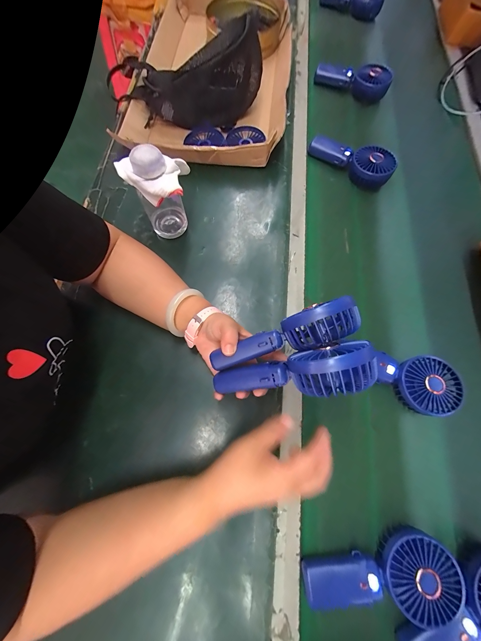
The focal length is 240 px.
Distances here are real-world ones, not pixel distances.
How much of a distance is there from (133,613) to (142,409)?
0.774 feet

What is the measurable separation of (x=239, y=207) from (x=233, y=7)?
0.549 m

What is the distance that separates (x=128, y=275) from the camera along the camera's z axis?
36.4cm

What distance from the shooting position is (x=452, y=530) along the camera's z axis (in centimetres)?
34.1

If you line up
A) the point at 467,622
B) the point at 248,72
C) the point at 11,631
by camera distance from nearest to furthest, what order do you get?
the point at 11,631, the point at 467,622, the point at 248,72

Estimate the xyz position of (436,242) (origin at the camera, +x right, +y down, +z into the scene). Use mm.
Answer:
(445, -177, 551)

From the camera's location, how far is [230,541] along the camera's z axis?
311 millimetres

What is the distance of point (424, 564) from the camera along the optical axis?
291 mm

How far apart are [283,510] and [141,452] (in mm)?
213

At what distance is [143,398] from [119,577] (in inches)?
7.76

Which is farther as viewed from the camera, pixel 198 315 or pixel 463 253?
pixel 463 253

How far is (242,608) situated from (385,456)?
266 millimetres

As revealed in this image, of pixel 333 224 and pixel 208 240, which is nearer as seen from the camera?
pixel 208 240

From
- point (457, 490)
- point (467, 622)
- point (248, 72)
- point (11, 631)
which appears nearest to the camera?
point (11, 631)

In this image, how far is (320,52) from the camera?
771mm

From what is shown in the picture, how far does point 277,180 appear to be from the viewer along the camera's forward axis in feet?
1.673

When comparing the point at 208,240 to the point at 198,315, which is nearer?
the point at 198,315

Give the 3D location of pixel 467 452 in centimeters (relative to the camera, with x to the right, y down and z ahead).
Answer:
(35.4, 20.6, 37.9)

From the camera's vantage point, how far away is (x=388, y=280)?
46.6cm

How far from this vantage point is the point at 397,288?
0.460 m

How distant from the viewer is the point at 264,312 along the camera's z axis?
415mm

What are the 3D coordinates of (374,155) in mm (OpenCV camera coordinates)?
(273, -337, 497)

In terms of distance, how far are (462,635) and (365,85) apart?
3.188ft
